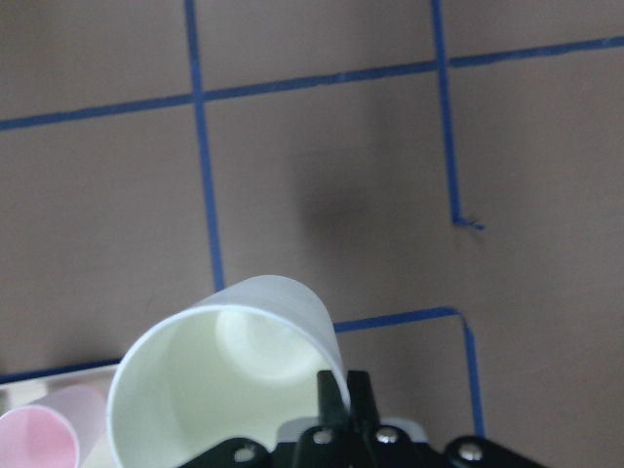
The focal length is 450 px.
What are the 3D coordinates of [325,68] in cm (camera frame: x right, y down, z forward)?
(1.1, -16.5, 44.6)

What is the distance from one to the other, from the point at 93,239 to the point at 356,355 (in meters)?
0.28

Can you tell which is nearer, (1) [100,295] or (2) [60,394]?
(2) [60,394]

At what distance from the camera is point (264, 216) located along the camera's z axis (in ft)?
1.46

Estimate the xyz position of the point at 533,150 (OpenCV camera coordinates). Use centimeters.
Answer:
(21.9, -8.5, 45.2)

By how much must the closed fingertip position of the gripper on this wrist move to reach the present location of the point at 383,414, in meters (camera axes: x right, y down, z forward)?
(0.056, 0.121, 0.290)

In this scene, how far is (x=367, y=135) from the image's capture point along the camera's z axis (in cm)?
44.7

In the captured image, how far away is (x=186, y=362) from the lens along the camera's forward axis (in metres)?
0.21

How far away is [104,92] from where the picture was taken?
44.0 centimetres

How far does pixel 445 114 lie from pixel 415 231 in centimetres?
12.0

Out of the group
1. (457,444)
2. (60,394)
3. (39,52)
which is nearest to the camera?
(457,444)

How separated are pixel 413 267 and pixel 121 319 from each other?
29.2 centimetres

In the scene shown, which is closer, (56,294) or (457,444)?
(457,444)

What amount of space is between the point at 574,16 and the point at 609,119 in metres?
0.11

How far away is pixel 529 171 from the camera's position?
0.45m

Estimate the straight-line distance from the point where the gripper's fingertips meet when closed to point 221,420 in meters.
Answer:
0.08

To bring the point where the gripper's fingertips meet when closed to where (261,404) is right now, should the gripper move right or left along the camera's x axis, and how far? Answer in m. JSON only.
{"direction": "left", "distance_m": 0.038}

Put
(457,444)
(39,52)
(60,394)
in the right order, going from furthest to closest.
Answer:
(39,52) → (60,394) → (457,444)

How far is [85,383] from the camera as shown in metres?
0.44

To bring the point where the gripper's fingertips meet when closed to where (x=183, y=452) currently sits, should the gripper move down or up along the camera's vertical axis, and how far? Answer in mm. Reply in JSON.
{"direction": "down", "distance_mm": 29}

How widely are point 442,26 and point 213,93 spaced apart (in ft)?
0.77

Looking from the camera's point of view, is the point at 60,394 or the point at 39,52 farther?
the point at 39,52

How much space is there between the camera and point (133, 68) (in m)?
0.44

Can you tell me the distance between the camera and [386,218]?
17.66 inches

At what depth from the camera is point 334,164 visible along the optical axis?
447mm

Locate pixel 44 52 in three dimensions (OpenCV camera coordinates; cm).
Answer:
(-26.3, -17.9, 43.9)

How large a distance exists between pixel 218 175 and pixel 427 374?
28.6 cm
